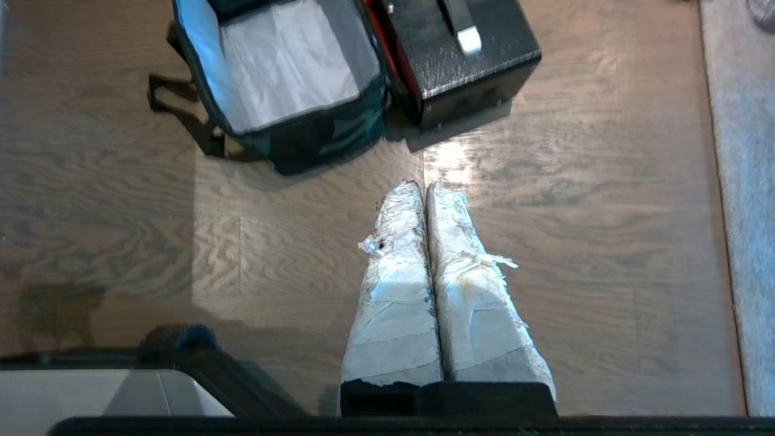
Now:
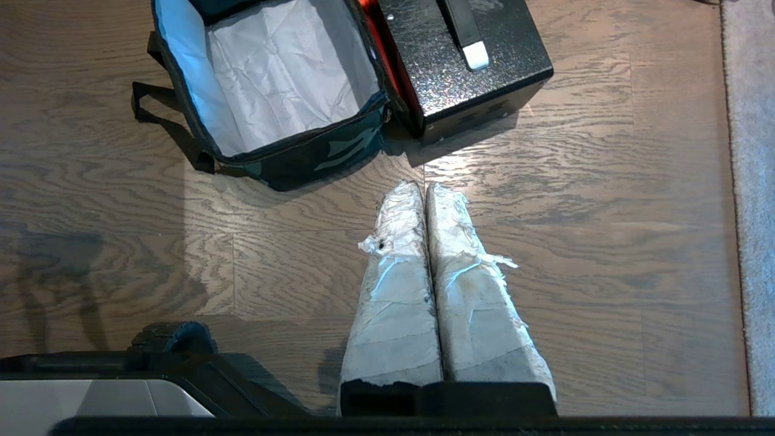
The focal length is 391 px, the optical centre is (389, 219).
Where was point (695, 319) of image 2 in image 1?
[686, 297]
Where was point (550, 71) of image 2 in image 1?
[538, 55]
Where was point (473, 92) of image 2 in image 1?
[468, 73]
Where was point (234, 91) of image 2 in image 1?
[244, 82]
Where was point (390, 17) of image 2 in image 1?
[390, 6]
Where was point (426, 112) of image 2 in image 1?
[424, 93]
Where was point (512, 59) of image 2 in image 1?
[503, 43]
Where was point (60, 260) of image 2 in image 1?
[74, 242]
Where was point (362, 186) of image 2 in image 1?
[364, 170]
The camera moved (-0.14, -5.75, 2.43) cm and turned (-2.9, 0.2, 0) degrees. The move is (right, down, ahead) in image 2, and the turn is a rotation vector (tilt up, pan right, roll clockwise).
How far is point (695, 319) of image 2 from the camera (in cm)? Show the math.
Same point in image 1: (686, 297)
Lens distortion: small
Without the rotation = (686, 297) rotated by (2.9, -0.2, 0) degrees = (681, 276)
Disparity in y = 276 - 319 = -43 px
Pixels from centre = 276 - 219 = 57 px
Depth = (focal length * move down - pixels from centre * move ahead) / disparity = (391 * (-5.75) - 57 * 2.43) / (-43) = (-2248.25 - 138.51) / (-43) = -2386.76 / (-43) = 55.5 cm
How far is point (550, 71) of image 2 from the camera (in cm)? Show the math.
Same point in image 1: (538, 55)
Lens distortion: small
Without the rotation = (538, 55) rotated by (2.9, -0.2, 0) degrees = (540, 31)
Disparity in y = 31 - 71 = -40 px
Pixels from centre = 31 - 219 = -188 px
Depth = (focal length * move down - pixels from centre * move ahead) / disparity = (391 * (-5.75) - (-188) * 2.43) / (-40) = (-2248.25 - (-456.84)) / (-40) = -1791.41 / (-40) = 44.8 cm
